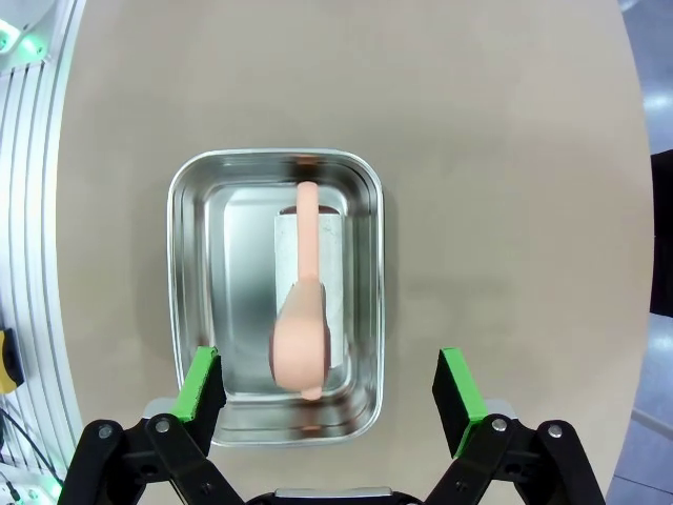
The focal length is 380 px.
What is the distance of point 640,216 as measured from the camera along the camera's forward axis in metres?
0.32

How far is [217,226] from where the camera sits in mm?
264

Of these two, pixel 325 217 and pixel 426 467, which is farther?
pixel 426 467

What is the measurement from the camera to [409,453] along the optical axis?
0.980ft

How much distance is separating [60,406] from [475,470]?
0.54 meters

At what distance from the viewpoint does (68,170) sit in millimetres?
244

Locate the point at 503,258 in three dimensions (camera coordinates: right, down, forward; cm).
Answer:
(13.8, -0.2, 29.8)

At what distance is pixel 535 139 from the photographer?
0.30 meters

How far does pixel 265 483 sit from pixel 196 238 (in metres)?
0.21

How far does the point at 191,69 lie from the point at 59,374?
41.2 cm

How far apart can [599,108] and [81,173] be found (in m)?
0.48

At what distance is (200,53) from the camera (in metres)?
0.25

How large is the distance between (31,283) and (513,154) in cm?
56.3

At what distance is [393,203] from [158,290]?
0.19m

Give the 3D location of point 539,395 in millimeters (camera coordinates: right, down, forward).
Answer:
(194, 129, 314)

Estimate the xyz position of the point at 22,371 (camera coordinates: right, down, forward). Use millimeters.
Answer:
(-431, 152, 378)

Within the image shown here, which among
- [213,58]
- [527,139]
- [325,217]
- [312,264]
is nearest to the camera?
[312,264]

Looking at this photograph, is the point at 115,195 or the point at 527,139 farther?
the point at 527,139

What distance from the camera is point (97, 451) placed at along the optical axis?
73mm

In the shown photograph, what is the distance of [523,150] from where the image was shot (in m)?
0.29

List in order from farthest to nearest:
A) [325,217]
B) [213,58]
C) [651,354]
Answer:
1. [651,354]
2. [213,58]
3. [325,217]

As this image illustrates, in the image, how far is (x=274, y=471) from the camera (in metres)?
0.28

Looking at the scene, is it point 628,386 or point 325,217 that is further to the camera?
point 628,386
